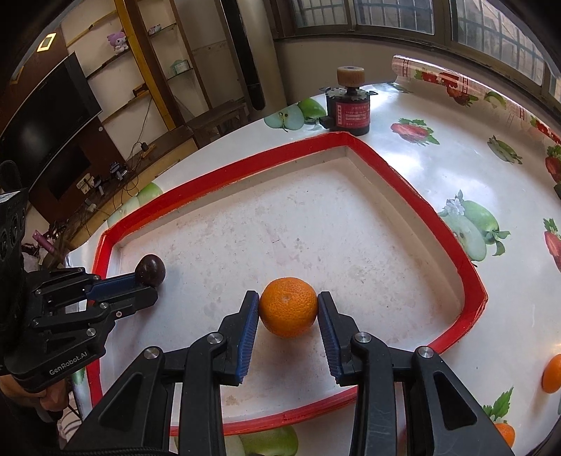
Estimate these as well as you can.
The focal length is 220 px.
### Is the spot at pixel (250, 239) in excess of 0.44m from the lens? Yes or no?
No.

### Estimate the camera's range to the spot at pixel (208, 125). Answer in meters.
I'd say 1.184m.

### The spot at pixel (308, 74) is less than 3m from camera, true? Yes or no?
Yes.

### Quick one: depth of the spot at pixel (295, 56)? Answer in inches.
I'd estimate 51.1in.

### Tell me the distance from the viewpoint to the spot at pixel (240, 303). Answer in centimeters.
It's roughly 14.7cm from the lens.

